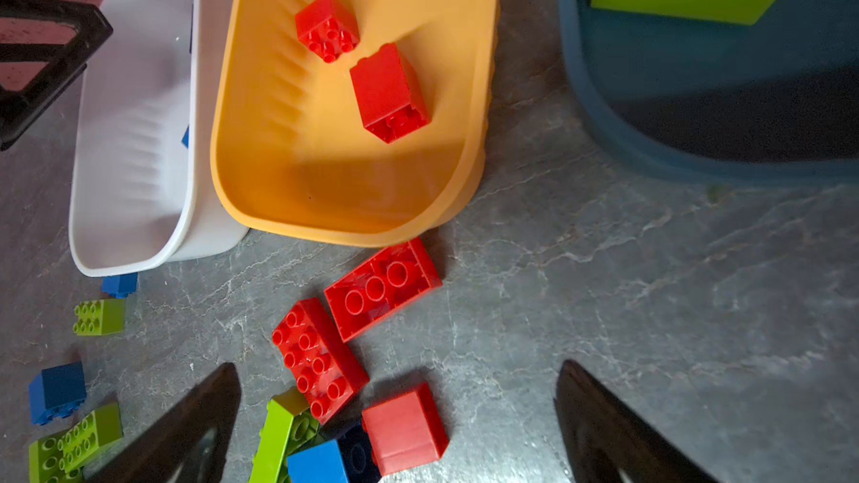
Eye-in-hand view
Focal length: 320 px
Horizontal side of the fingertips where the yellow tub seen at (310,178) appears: left
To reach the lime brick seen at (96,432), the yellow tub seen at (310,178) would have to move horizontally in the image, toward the left.
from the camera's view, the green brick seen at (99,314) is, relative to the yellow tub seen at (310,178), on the left.
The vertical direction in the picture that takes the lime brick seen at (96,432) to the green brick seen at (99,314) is up.
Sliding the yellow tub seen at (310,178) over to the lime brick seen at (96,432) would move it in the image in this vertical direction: down.
